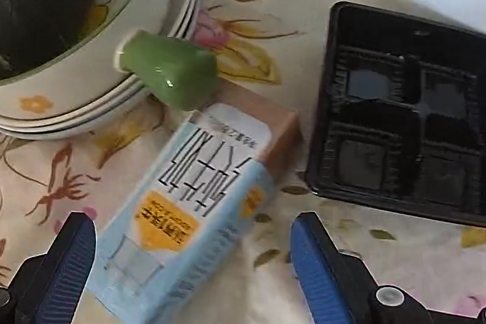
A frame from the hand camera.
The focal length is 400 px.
Vertical direction only, in the image: which way is the bowls seen at 93,73 from the milk carton seen at 191,210, up or down?
Options: down | up
up

If the fingers spread to 28 mm, is the milk carton seen at 191,210 narrow enough for them?
Options: No | Yes
No

Going by the photo, to move the bowls seen at 93,73 to where the milk carton seen at 191,210 is, would you go right or left?
Options: right | left
right

